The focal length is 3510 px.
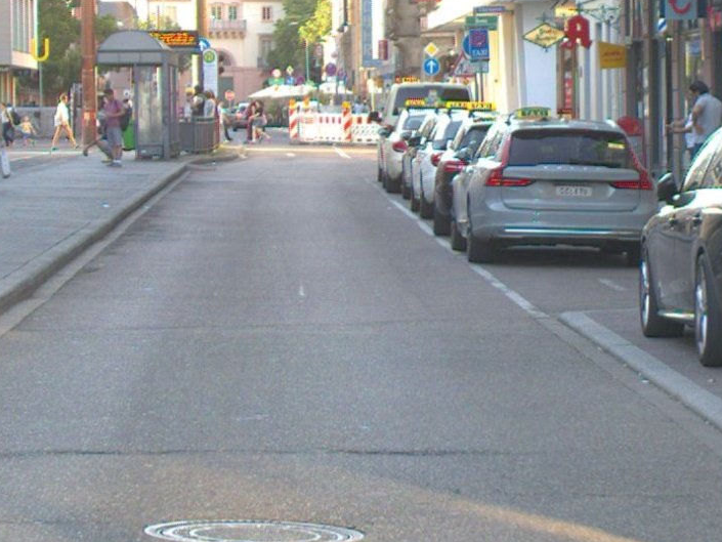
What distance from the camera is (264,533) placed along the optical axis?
12.1 m

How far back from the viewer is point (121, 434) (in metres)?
15.3

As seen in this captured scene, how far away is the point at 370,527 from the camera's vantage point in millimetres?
12411

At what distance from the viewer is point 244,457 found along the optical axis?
14.5 m

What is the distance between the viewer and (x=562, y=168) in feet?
112

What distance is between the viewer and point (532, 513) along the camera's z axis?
1265 cm

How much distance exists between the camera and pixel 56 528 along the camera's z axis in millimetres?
12099
